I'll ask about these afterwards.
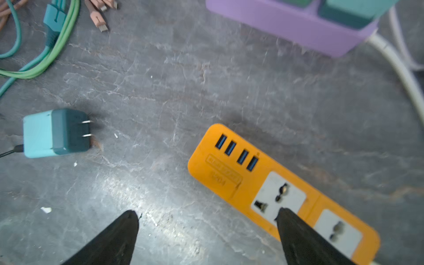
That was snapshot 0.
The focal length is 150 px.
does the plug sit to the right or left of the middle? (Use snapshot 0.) Left.
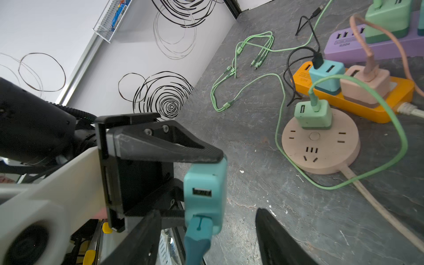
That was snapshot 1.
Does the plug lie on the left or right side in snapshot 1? Right.
